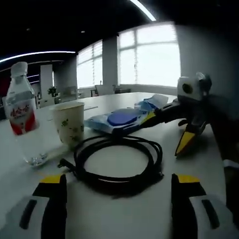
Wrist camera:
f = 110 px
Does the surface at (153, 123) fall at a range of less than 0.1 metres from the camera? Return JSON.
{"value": false}
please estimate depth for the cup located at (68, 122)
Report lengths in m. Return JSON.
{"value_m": 0.171}
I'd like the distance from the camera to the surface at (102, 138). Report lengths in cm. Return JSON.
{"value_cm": 23.9}
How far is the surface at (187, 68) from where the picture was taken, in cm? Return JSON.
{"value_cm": 171.3}
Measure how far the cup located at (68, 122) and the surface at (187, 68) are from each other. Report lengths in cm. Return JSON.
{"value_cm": 243.8}
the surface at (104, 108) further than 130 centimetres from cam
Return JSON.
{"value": false}
